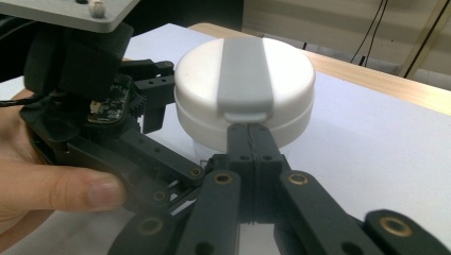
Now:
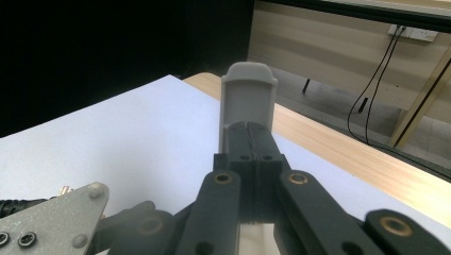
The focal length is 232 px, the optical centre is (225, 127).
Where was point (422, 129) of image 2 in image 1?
hidden
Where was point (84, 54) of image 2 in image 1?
hidden
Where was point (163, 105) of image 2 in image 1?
[167, 45]
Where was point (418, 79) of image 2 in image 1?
[412, 31]
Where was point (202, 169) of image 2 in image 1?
[209, 84]
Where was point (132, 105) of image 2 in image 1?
[138, 47]
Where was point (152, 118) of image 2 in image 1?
[159, 54]
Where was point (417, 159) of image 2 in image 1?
hidden
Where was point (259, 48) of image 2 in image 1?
[253, 15]
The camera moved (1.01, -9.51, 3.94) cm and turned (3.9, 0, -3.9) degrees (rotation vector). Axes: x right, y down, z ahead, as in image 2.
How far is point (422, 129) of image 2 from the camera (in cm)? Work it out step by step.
Match in image 1: hidden, so can't triangulate
Depth by eye ≈ 143.9 cm
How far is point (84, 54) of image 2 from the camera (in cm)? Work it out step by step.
Match in image 1: hidden, so can't triangulate
Depth by eye ≈ 65.2 cm
